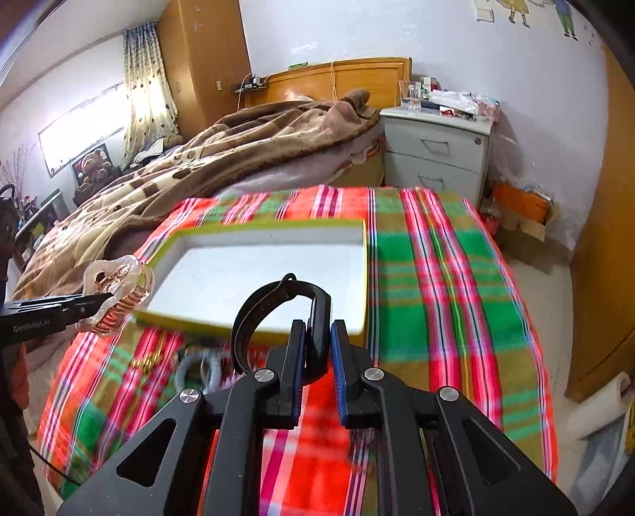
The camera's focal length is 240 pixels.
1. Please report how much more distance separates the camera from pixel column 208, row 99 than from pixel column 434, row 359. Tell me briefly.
Something like 1.337 m.
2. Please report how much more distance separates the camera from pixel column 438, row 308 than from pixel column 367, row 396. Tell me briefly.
Something like 0.141 m.
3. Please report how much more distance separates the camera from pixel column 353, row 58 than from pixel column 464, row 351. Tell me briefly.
Something like 0.862 m.
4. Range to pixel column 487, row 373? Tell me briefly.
Around 0.153 m.
